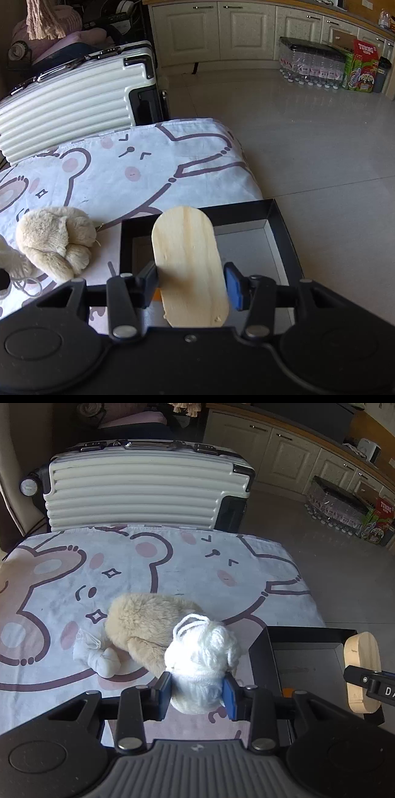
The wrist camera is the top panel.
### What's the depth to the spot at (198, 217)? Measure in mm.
The depth is 141 millimeters.

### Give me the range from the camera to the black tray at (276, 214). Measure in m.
Somewhere near 0.272 meters.

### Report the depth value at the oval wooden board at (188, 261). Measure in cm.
Approximately 13.0 centimeters.

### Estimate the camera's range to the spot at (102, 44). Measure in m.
It's roughly 0.769 meters from the lens.

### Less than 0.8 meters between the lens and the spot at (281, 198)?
yes

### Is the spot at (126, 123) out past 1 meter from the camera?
no

